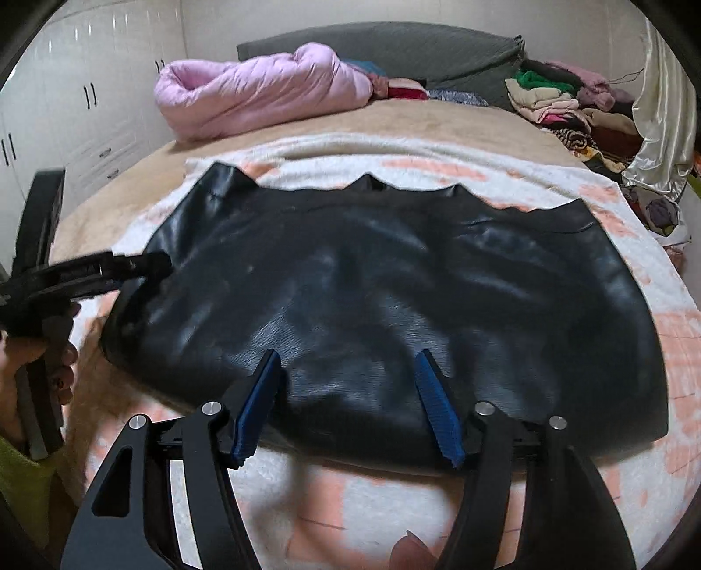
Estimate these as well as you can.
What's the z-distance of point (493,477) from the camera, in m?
About 0.046 m from the camera.
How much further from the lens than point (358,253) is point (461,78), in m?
1.082 m more distance.
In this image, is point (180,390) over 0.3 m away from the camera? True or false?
False
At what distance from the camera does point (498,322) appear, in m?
I'd say 0.138 m.
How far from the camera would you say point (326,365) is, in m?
Close to 0.128 m.
